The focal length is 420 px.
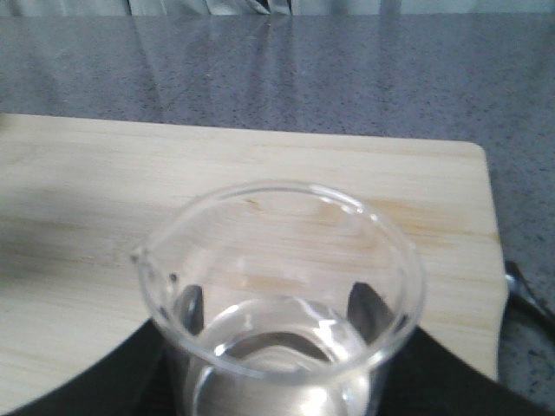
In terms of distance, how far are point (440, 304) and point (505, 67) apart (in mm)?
276

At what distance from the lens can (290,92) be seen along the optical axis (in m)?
0.33

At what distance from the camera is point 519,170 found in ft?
0.73

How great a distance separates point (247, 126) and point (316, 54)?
0.15 metres

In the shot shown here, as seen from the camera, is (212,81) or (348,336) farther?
(212,81)

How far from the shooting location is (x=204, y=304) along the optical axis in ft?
0.34

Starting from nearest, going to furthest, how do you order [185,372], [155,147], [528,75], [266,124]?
[185,372] → [155,147] → [266,124] → [528,75]

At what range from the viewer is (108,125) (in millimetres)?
268

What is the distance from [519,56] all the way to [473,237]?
266mm

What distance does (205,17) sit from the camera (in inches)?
21.60

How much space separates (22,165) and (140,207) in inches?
3.50

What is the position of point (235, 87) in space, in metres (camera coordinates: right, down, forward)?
(-0.038, -0.093, 0.352)

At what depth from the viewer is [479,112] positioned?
0.921 feet

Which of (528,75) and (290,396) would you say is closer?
(290,396)

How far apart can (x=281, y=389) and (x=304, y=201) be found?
92mm

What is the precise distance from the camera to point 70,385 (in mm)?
70

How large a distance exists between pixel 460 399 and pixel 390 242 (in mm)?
101

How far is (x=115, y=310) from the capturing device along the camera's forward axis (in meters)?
0.15

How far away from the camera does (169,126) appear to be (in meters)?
0.26

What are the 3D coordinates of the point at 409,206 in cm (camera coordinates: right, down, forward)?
(5.4, 0.3, 17.8)

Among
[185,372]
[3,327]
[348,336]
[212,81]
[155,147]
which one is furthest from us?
[212,81]

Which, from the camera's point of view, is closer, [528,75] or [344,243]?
[344,243]

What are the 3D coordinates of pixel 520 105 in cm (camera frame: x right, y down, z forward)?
(15.9, -6.2, 28.4)
